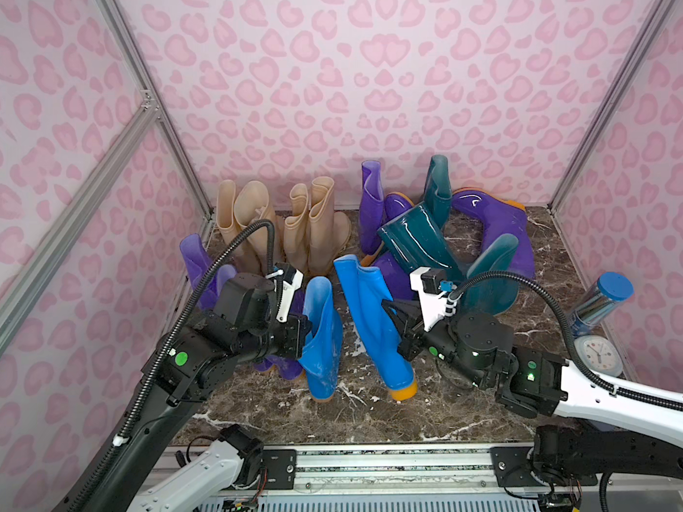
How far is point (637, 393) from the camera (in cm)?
44.7
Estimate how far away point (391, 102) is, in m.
0.994
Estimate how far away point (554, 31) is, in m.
0.861
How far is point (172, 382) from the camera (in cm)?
41.5
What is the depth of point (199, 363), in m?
0.420
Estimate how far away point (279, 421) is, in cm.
81.3
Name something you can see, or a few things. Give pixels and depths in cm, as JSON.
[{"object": "right aluminium corner post", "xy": [648, 45], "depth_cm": 83.7}, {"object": "blue capped clear bottle", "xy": [610, 290], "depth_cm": 78.9}, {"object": "purple rain boot lying", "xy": [376, 210], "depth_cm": 90.7}, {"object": "aluminium base rail", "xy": [439, 479], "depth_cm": 73.8}, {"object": "aluminium corner frame post", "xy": [151, 111], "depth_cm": 91.5}]
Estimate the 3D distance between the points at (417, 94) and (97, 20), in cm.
74.5
